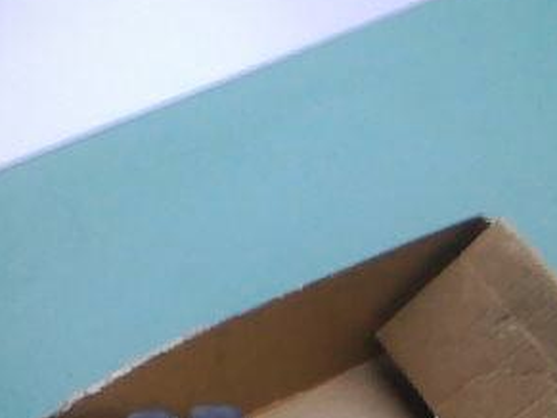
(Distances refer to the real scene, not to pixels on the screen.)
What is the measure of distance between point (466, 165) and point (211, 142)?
0.583 feet

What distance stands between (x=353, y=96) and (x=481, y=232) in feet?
0.685

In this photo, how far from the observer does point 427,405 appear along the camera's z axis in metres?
0.551

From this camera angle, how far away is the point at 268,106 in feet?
2.300

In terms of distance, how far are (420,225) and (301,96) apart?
0.137 m

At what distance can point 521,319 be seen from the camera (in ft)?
1.695

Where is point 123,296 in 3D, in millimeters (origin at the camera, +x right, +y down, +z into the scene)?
(-99, 56, 599)

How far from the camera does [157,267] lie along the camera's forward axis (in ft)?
2.013

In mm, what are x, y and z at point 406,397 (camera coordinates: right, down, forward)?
(75, 112, 571)

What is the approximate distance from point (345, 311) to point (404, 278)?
0.126ft

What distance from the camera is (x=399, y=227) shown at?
0.644m

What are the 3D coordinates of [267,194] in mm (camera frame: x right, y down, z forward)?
(-8, -10, 653)

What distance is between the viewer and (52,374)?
56.4 cm

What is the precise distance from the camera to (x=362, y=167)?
672mm

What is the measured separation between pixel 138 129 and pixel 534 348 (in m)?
0.317

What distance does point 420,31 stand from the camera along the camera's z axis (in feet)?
2.479

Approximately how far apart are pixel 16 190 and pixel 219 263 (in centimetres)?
15.3

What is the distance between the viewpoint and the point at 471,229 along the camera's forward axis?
1.746ft
